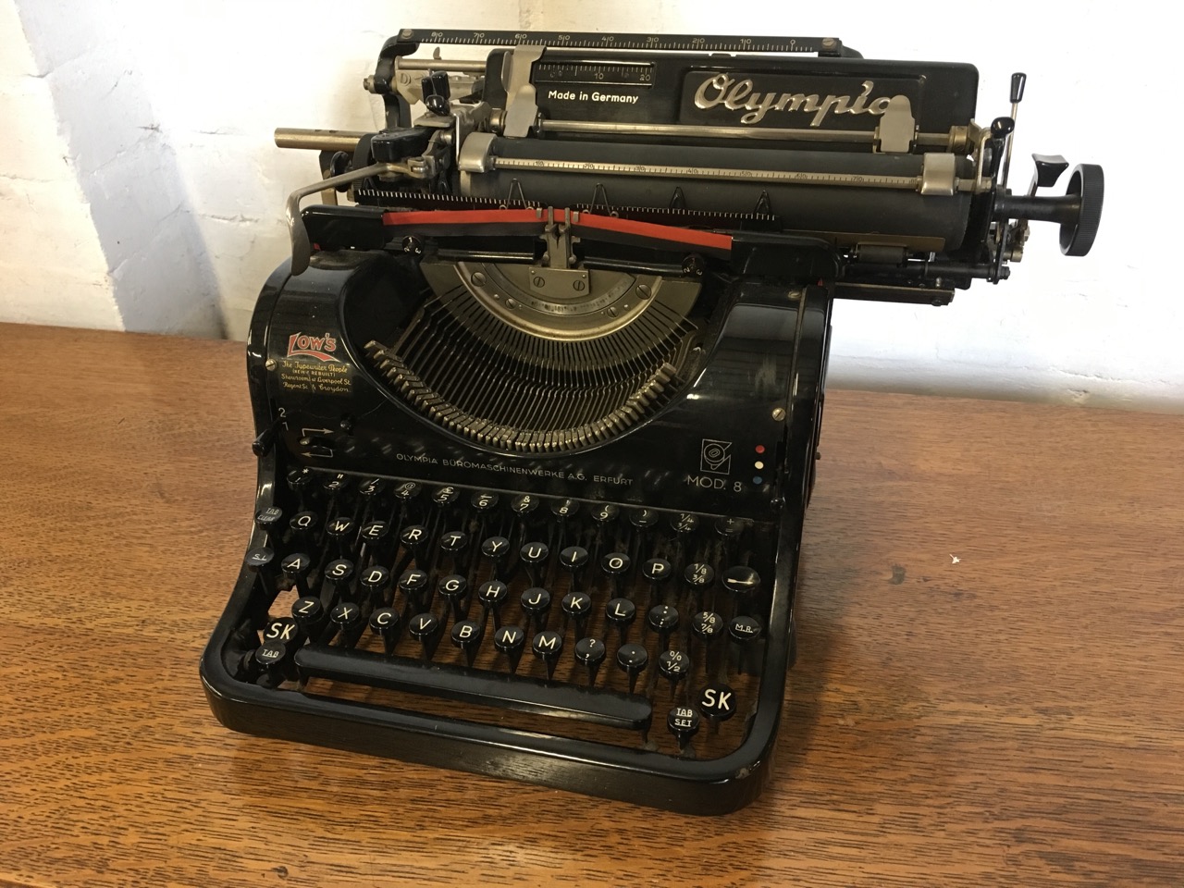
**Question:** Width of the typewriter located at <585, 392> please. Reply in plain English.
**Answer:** About 43.5 cm, judging by the image.

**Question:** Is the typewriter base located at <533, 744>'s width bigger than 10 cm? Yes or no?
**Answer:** yes

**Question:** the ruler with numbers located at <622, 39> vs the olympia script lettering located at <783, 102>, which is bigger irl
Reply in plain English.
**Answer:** I think the ruler with numbers.

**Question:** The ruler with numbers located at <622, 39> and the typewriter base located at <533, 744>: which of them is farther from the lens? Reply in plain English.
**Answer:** The ruler with numbers is deeper.

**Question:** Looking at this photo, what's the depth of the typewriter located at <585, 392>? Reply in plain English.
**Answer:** The camera is 72.4 cm from the typewriter located at <585, 392>.

